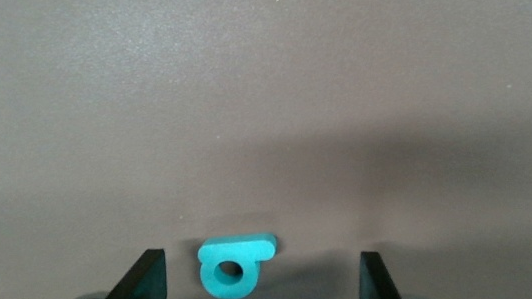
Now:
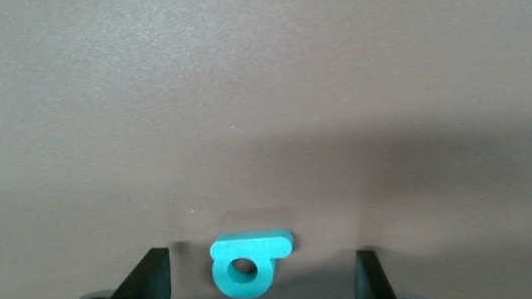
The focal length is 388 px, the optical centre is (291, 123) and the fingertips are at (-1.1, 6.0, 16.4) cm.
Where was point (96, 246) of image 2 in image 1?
[89, 251]
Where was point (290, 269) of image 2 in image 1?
[274, 270]
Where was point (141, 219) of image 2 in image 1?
[133, 224]
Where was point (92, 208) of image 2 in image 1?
[85, 215]
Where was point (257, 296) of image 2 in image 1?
[242, 297]
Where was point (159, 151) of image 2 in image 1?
[149, 160]
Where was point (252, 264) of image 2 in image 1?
[237, 266]
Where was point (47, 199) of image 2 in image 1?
[41, 207]
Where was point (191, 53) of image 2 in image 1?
[179, 67]
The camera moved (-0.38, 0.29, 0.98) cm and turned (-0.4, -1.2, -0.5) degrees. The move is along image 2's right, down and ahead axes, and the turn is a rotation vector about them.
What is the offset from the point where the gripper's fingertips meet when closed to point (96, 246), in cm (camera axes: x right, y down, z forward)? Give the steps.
In image 1: (89, 251)
Lens distortion: small
With the camera's turn undone = (89, 251) rotated by (0.4, 1.2, 0.5) degrees = (99, 245)
Parallax in x = 99 − 96 = 3 px, too small to triangulate
Estimated depth ≈ 16.2 cm
Right of the camera = (x − centre x) × depth ÷ focal length = (96 − 291) × 16.2 ÷ 388 = -8.1 cm
Down from the camera = (y − centre y) × depth ÷ focal length = (246 − 123) × 16.2 ÷ 388 = 5.1 cm
Offset = (right, down, depth) − fingertips = (-8.1, 5.1, 16.2) − (-1.1, 6.0, 16.4) = (-7.0, -0.9, -0.2) cm
Between the fingers? no
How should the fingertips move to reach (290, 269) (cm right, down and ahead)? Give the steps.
In image 1: (274, 270)
Lens distortion: small
With the camera's turn undone = (274, 270) rotated by (0.4, 1.2, 0.5) degrees = (281, 267)
Parallax in x = 281 − 290 = -9 px, too small to triangulate
Estimated depth ≈ 15.7 cm
Right of the camera = (x − centre x) × depth ÷ focal length = (290 − 291) × 15.7 ÷ 388 = 0.0 cm
Down from the camera = (y − centre y) × depth ÷ focal length = (269 − 123) × 15.7 ÷ 388 = 5.9 cm
Offset = (right, down, depth) − fingertips = (0.0, 5.9, 15.7) − (-1.1, 6.0, 16.4) = (1.1, -0.1, -0.7) cm
Between the fingers? yes
